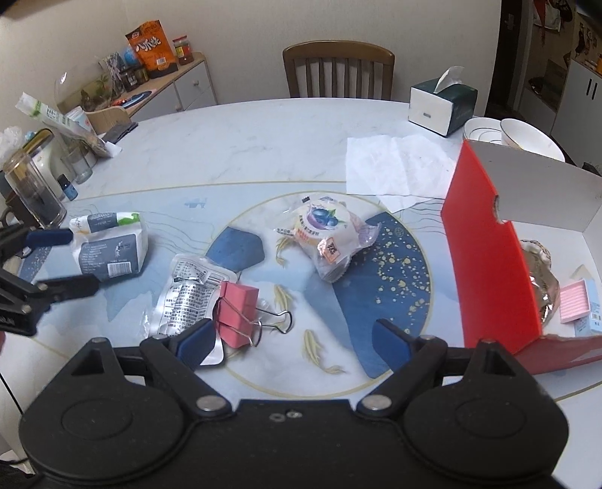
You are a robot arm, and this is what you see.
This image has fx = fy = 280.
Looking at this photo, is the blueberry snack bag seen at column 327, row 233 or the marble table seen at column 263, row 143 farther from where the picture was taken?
marble table

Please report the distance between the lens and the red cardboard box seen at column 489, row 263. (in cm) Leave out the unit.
18.8

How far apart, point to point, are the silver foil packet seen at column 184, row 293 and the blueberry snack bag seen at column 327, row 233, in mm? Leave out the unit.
141

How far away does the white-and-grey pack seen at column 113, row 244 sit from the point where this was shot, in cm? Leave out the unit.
29.1

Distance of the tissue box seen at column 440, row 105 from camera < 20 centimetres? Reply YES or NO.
NO

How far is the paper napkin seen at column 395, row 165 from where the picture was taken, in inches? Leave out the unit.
14.5

